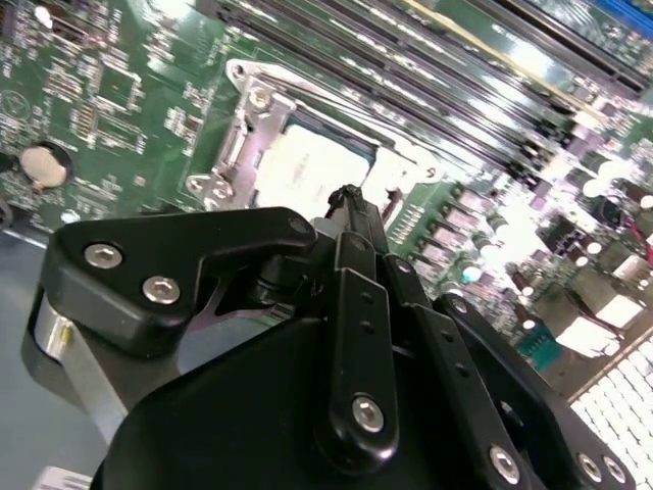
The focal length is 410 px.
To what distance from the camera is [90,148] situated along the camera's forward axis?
0.614ft

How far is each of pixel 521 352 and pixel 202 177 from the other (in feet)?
0.657

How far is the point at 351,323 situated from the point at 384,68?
119 mm

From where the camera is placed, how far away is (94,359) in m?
0.069

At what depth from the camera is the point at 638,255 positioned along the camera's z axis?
18.5 centimetres

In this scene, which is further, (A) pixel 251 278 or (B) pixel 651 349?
(B) pixel 651 349

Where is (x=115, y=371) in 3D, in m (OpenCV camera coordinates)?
(-0.036, 0.022, 0.069)

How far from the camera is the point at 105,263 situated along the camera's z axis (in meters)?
0.073

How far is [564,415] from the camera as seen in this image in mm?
92

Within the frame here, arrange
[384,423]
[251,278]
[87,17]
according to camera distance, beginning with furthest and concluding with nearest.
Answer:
1. [87,17]
2. [251,278]
3. [384,423]

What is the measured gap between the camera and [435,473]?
0.223 feet

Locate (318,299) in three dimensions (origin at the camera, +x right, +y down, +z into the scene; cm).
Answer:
(-0.2, 1.5, 10.3)

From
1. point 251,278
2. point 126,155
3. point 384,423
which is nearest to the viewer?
point 384,423

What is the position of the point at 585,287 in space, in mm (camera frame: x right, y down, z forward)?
(130, 23, 200)

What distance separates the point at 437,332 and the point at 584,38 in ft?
0.455

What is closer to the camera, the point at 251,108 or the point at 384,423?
the point at 384,423

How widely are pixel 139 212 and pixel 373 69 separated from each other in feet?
0.432

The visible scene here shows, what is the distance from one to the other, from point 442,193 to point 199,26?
127 millimetres

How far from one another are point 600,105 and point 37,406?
37.6 centimetres

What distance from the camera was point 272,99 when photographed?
16.8cm

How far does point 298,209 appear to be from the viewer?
0.620 ft

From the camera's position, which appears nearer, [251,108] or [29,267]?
[251,108]

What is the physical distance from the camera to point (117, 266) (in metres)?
0.073
